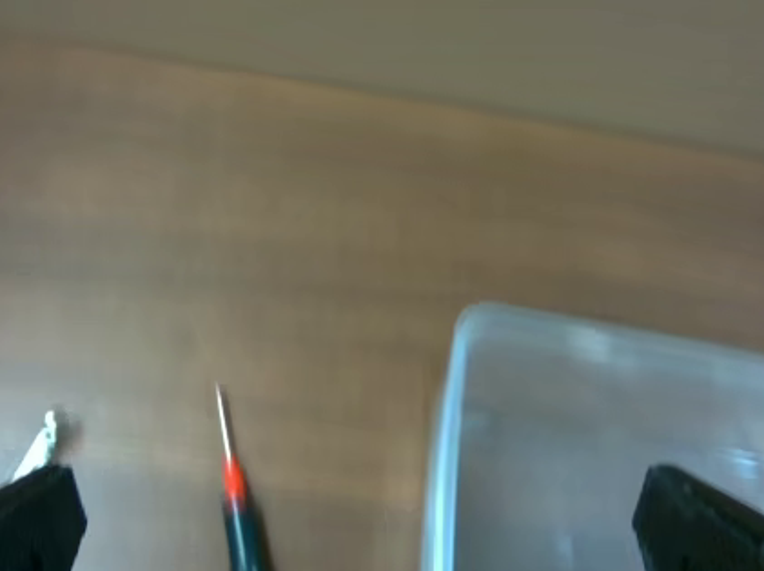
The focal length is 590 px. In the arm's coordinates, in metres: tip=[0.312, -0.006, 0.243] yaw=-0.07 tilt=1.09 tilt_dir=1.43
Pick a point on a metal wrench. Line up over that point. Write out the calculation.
Metal wrench: at (44, 435)
Spot straight below the gripper: below the picture
Error right in the picture ~ -0.156 m
Error up in the picture ~ 0.099 m
Picture right, in the arm's axes = (cos(yaw), sin(yaw)) = (cos(-0.07), sin(-0.07)) = (0.998, -0.070)
Picture up, in the arm's axes = (-sin(yaw), cos(yaw)) = (0.070, 0.998)
Move = error right * picture right + error up * picture up = -0.156 * (0.998, -0.070) + 0.099 * (0.070, 0.998) = (-0.149, 0.110) m
Goal = tip + move = (0.312, -0.006) + (-0.149, 0.110) = (0.163, 0.104) m
Length of the move = sqrt((-0.149)**2 + 0.110**2) = 0.185 m
Already lined up (within 0.02 m)? 0.185 >= 0.02, so no
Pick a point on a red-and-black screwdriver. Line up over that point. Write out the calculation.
Red-and-black screwdriver: at (242, 522)
Spot straight below the gripper: below the picture
Error right in the picture ~ -0.035 m
Error up in the picture ~ 0.054 m
Picture right, in the arm's axes = (cos(yaw), sin(yaw)) = (cos(-0.07), sin(-0.07)) = (0.998, -0.070)
Picture up, in the arm's axes = (-sin(yaw), cos(yaw)) = (0.070, 0.998)
Move = error right * picture right + error up * picture up = -0.035 * (0.998, -0.070) + 0.054 * (0.070, 0.998) = (-0.031, 0.056) m
Goal = tip + move = (0.312, -0.006) + (-0.031, 0.056) = (0.281, 0.050) m
Length of the move = sqrt((-0.031)**2 + 0.056**2) = 0.064 m
Already lined up (within 0.02 m)? 0.064 >= 0.02, so no
